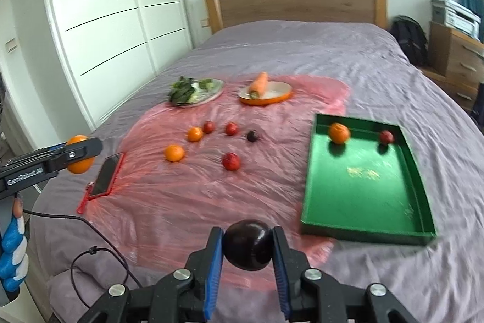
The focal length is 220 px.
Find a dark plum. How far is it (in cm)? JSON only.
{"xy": [249, 249], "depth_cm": 10.5}
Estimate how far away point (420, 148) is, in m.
0.388
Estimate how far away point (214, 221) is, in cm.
34.3
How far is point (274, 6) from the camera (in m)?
1.400
